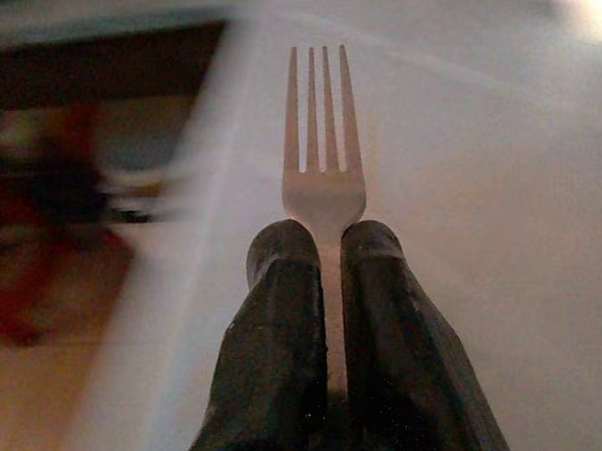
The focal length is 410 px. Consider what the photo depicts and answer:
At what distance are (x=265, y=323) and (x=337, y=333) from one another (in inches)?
0.95

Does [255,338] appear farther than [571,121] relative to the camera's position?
No

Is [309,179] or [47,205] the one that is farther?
[47,205]

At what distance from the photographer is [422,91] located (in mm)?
181

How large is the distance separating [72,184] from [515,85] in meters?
0.907

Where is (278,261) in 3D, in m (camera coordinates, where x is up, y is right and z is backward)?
(-0.007, -0.004, -0.076)

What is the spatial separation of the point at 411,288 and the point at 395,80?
146 millimetres

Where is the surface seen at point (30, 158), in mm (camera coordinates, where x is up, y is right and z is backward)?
(142, -573, -841)

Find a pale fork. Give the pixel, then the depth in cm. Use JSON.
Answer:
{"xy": [325, 193], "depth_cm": 11.5}

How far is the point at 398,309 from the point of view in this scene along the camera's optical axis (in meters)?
0.066

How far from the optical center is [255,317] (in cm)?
6.6

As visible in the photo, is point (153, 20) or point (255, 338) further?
point (153, 20)

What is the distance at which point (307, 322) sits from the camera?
6.5cm

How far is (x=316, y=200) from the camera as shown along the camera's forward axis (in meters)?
0.113

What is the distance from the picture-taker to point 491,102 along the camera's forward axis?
0.561 ft

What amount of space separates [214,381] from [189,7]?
1.177 feet

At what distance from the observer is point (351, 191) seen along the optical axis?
0.377 ft

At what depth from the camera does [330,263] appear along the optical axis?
0.099 m
